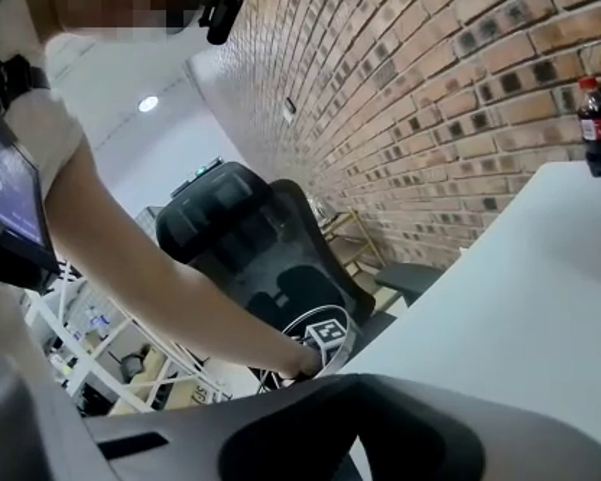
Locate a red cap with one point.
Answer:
(588, 83)

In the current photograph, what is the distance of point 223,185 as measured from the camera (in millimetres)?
608

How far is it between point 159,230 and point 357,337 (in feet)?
1.834

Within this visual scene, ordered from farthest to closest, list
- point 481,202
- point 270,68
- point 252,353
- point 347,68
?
1. point 270,68
2. point 347,68
3. point 481,202
4. point 252,353

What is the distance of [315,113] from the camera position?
1058mm

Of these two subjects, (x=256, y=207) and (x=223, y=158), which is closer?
(x=256, y=207)

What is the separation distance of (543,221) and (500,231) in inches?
2.45

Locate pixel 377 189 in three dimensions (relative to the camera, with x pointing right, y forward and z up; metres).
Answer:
(0.367, 1.006, 0.254)

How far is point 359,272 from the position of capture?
1.842m

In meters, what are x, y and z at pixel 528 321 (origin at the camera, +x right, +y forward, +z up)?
(0.185, 0.109, -0.066)

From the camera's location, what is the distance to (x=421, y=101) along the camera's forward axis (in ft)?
1.593

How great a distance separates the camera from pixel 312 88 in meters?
0.928

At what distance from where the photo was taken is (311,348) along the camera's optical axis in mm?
357

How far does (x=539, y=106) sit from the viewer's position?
0.217 meters

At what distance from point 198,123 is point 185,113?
370 mm

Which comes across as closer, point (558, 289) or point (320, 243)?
point (558, 289)

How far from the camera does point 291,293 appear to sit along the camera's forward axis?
0.660 metres

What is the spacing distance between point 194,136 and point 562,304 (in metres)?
5.432
